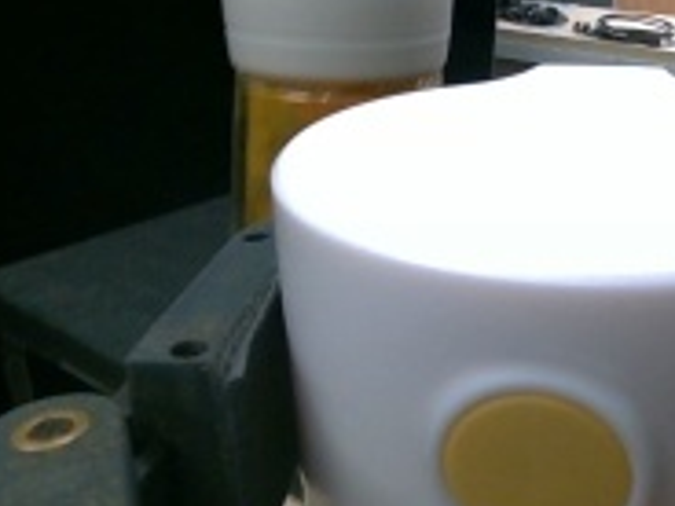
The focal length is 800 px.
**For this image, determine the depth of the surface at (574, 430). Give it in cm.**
6.0

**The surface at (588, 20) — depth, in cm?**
189.7

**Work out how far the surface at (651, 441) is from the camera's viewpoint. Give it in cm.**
5.9

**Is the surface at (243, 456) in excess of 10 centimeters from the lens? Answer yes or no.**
No.

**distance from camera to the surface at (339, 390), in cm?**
7.3

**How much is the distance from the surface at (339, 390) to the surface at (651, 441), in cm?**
2.8

